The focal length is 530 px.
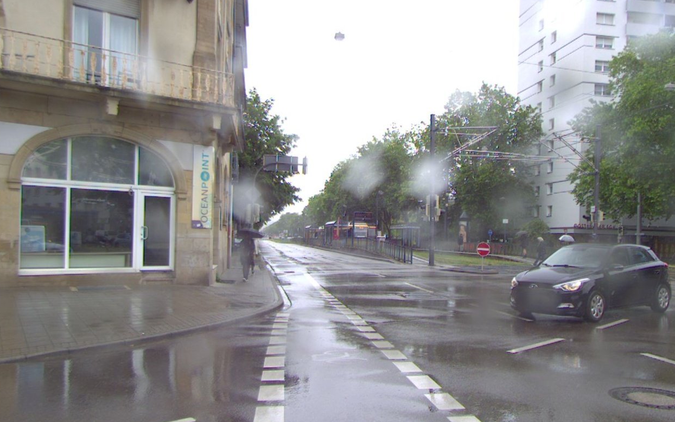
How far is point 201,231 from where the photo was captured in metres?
14.9

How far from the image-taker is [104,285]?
43.0 ft

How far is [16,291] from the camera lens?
40.6 ft

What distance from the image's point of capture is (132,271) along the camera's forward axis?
13898 millimetres

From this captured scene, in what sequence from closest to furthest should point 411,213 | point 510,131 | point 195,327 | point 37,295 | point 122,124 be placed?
point 195,327, point 37,295, point 122,124, point 510,131, point 411,213

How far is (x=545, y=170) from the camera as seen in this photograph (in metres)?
70.8

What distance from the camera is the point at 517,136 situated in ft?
243

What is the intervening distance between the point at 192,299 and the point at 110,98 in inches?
212

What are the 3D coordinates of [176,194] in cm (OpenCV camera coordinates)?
(-435, -40, 1454)

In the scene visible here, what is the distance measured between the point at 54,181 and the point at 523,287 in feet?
36.5

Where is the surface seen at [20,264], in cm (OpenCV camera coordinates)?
(-753, 125, 1276)

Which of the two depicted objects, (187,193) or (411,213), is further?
(411,213)

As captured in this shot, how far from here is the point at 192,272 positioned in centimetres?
1475

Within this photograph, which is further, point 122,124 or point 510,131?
point 510,131

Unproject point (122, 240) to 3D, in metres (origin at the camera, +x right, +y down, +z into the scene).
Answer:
(-6.84, 0.90, 17.06)

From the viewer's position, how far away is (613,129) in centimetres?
5441

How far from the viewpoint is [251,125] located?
44.6m

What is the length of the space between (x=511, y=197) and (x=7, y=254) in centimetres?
6673

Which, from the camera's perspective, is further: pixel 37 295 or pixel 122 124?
pixel 122 124

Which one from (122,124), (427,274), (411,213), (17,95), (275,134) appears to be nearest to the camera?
(17,95)

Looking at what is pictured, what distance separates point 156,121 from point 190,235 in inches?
120

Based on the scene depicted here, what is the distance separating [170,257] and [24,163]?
4.11 metres

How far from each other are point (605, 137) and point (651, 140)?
6.11 meters
